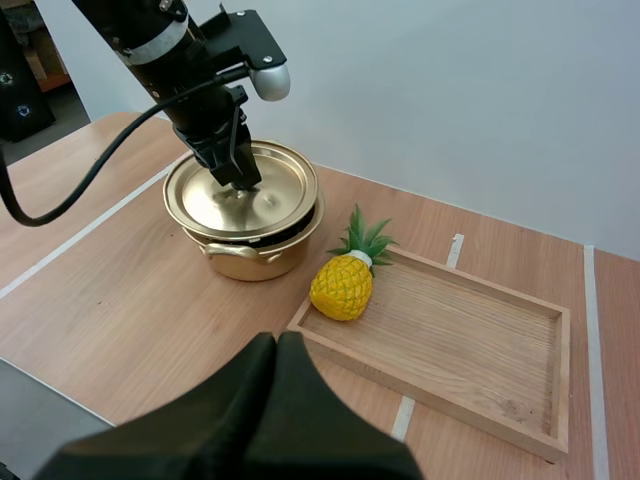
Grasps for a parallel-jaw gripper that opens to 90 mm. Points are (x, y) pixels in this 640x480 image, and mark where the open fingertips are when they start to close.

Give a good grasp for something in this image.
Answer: [[318, 265], [386, 294]]

